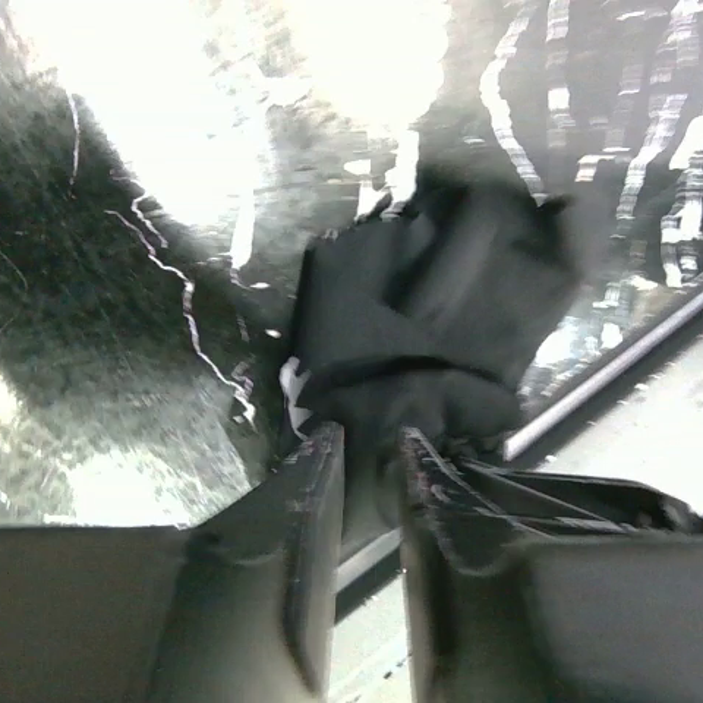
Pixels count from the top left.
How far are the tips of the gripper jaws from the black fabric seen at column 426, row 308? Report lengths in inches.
1.6 inches
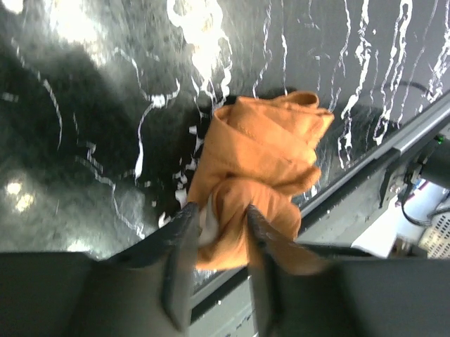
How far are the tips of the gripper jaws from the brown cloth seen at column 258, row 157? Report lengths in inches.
1.3 inches
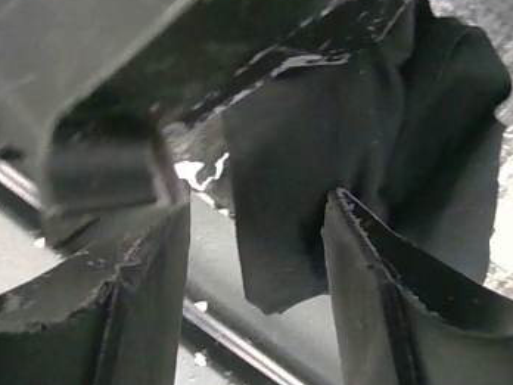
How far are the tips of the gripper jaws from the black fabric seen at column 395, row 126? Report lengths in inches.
1.6 inches
